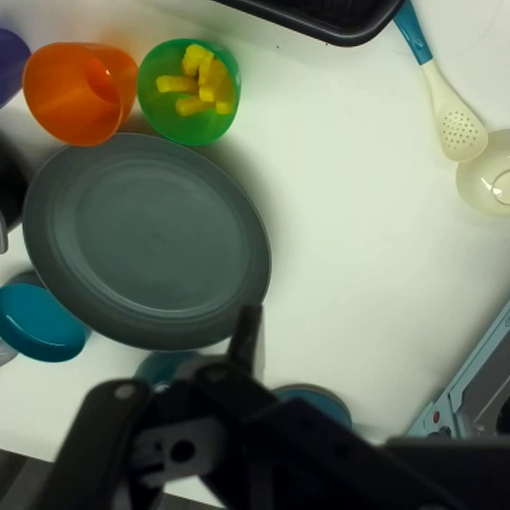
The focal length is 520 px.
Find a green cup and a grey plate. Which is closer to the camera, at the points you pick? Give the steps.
Green cup: pixel (187, 127), depth ≈ 42.3 cm
Grey plate: pixel (148, 233), depth ≈ 55.1 cm
Depths: 42.3 < 55.1
Closer: green cup
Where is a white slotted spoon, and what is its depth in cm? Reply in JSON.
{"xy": [459, 132], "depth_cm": 44.8}
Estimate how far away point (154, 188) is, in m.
0.520
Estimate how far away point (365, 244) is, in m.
0.525
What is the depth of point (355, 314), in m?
0.573
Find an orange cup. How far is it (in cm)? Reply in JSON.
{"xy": [72, 92], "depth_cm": 45.1}
